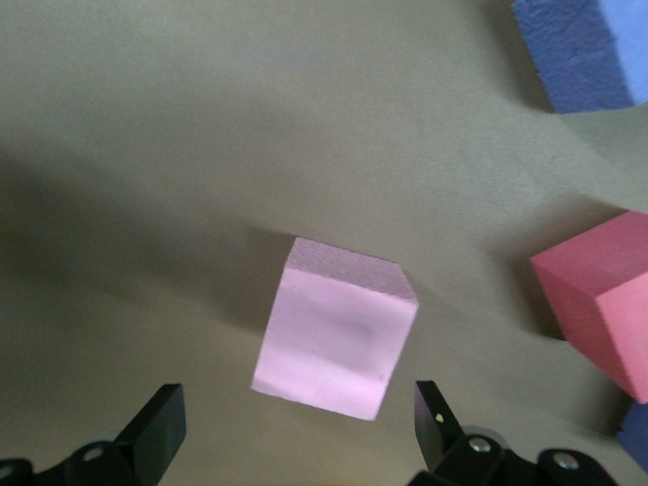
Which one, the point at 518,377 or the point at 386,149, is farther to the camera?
the point at 518,377

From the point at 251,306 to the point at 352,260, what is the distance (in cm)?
7.0

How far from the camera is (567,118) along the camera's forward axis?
7.93 inches

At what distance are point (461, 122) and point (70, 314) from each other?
0.823ft

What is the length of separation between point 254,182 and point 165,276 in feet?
0.253

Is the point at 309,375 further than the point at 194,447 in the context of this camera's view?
No

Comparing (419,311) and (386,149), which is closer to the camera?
(386,149)

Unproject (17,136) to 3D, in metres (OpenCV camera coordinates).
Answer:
(-0.168, -0.059, 0.211)

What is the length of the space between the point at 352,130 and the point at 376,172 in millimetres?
25

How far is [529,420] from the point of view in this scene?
247mm

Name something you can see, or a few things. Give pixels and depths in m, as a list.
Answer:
- pink block (336, 341): 0.170 m
- red block (598, 303): 0.167 m

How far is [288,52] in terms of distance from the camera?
0.645 feet

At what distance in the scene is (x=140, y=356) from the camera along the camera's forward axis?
0.241 metres

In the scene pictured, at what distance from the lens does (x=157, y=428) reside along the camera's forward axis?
0.124m

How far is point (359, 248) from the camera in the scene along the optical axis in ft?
0.728

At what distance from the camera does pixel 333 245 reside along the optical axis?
222 millimetres

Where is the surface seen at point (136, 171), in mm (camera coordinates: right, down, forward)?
(-104, -40, 213)

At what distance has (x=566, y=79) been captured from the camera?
0.177 meters
